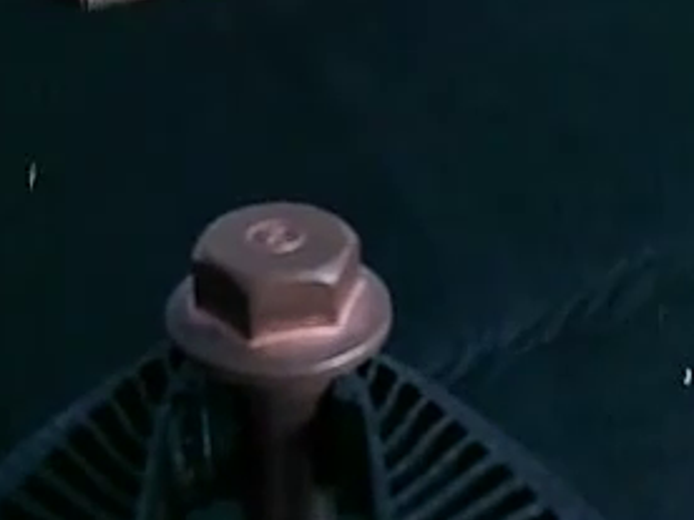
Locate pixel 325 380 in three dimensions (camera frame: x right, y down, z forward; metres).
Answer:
(-0.002, 0.011, 0.108)

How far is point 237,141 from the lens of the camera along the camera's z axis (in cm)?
37.6

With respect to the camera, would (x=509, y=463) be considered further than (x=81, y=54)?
No

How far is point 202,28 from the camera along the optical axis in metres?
0.397

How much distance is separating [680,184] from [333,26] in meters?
0.141

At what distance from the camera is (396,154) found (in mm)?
391

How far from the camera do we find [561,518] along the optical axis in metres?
0.093

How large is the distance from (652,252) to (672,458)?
2.92 inches

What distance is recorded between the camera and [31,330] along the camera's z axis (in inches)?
12.73

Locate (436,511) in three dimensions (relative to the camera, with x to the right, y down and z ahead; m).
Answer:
(0.007, 0.021, 0.096)

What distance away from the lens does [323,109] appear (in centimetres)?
39.3

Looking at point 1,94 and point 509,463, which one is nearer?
point 509,463

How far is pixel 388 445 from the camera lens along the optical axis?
4.03 inches

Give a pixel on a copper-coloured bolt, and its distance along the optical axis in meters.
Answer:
(282, 300), 0.106 meters

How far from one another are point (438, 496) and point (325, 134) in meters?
0.297

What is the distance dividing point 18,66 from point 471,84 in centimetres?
16.0

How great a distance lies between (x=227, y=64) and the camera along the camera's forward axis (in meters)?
0.392

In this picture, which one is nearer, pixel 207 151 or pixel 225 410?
pixel 225 410
